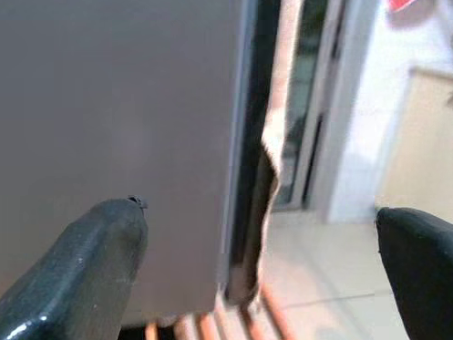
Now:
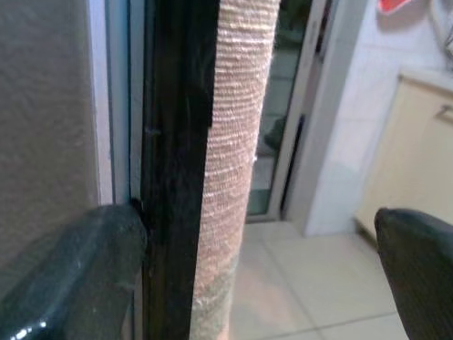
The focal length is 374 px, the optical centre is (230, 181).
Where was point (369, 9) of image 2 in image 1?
[380, 9]
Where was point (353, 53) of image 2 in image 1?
[366, 49]
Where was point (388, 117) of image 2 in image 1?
[403, 108]
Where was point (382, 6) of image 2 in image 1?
[392, 5]
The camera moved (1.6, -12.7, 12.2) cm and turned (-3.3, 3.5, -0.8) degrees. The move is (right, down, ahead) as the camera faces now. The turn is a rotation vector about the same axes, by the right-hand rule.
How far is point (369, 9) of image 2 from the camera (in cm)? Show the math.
In image 1: (380, 9)
Lens distortion: small
With the camera's turn undone = (380, 9) rotated by (3.3, -3.5, 0.8) degrees = (360, -12)
Disparity in y = -12 − 9 = -21 px
Pixels from centre = -12 − 181 = -193 px
Depth = (focal length × move down − pixels from centre × move ahead) / disparity = (374 × (-12.7) − (-193) × 12.2) / (-21) = (-4749.8 − (-2354.6)) / (-21) = -2395.2 / (-21) = 114.1 cm
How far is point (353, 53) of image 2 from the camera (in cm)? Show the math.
In image 1: (366, 49)
Lens distortion: small
With the camera's turn undone = (366, 49) rotated by (3.3, -3.5, 0.8) degrees = (345, 29)
Disparity in y = 29 − 53 = -24 px
Pixels from centre = 29 − 181 = -152 px
Depth = (focal length × move down − pixels from centre × move ahead) / disparity = (374 × (-12.7) − (-152) × 12.2) / (-24) = (-4749.8 − (-1854.4)) / (-24) = -2895.4 / (-24) = 120.6 cm
